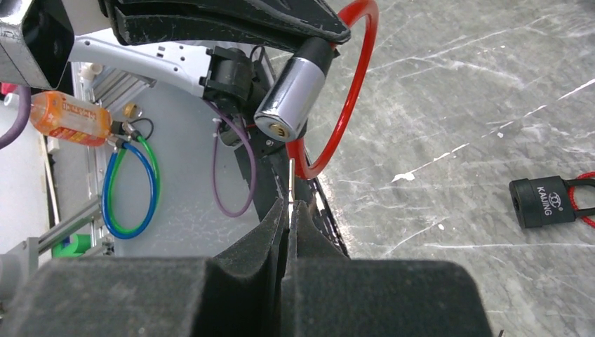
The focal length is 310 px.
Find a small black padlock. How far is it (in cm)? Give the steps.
Location: (544, 202)
Opposite edges: (551, 176), (555, 224)
Apparent size = √((555 − 551)² + (224 − 176)²) = 48 px
Physical size ≈ 5.4 cm
Distance from the camera = focal length × physical size / apparent size = 310 × 5.4 / 48 = 34.9 cm
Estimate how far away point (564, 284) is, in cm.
33.5
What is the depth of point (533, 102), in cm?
38.8
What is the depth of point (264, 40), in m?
0.18
